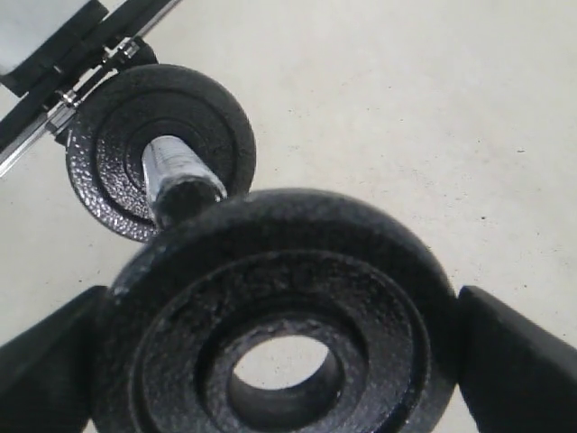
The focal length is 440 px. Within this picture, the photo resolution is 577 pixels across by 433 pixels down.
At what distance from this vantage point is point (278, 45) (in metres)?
0.522

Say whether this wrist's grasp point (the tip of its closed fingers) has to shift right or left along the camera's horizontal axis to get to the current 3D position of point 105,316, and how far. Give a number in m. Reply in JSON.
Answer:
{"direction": "left", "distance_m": 0.039}

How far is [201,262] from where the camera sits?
0.099 meters

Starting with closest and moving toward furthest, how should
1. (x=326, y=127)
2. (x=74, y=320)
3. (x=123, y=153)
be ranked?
1. (x=74, y=320)
2. (x=123, y=153)
3. (x=326, y=127)

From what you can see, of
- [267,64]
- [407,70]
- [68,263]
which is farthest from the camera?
[267,64]

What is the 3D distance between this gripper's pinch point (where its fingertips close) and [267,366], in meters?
0.170

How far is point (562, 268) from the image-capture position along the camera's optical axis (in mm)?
275

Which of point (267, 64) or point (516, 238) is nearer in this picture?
point (516, 238)

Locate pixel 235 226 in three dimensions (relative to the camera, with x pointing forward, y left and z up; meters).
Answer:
(0.098, 0.011, -0.007)

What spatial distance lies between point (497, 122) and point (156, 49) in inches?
16.56

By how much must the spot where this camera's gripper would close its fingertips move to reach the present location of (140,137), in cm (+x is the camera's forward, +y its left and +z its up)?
(8.6, 6.7, 6.0)

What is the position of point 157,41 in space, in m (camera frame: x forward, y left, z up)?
(0.592, 0.172, 0.207)

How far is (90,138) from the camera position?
0.202 metres

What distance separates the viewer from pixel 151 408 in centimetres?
10.7

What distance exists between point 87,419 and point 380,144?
31.8 centimetres

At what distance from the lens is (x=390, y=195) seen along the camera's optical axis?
0.342m

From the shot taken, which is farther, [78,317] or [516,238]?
[516,238]

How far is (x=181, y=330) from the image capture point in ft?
0.337

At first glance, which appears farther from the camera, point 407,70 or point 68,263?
point 407,70

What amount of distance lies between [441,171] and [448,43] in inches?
7.08

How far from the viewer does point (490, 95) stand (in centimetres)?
39.1

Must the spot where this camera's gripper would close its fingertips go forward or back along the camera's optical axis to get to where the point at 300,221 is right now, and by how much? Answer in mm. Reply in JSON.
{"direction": "back", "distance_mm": 21}

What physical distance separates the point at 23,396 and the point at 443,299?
90 mm

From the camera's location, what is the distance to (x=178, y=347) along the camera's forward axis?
0.104m

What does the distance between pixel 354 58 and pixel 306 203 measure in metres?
0.407

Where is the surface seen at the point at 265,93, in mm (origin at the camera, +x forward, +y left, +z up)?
(465, 23, 109)

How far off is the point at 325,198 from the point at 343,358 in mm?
41
